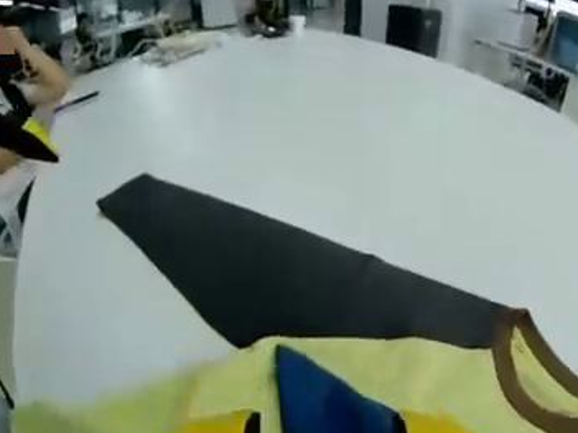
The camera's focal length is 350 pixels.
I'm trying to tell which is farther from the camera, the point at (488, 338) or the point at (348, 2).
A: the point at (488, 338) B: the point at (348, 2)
B
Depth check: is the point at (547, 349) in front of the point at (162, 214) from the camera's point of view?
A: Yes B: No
A
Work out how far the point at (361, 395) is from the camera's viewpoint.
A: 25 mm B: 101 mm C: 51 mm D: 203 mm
D
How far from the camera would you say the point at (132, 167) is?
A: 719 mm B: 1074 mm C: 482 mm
C
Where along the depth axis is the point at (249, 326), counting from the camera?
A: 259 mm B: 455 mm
A
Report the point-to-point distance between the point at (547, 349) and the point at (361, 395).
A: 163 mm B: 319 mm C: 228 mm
A
